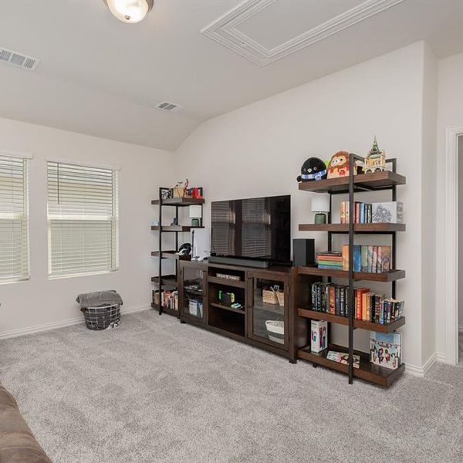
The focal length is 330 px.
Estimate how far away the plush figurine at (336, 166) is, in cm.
265.0
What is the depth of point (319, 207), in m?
2.939
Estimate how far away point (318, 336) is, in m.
2.904
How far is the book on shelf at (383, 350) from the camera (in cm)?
260.4
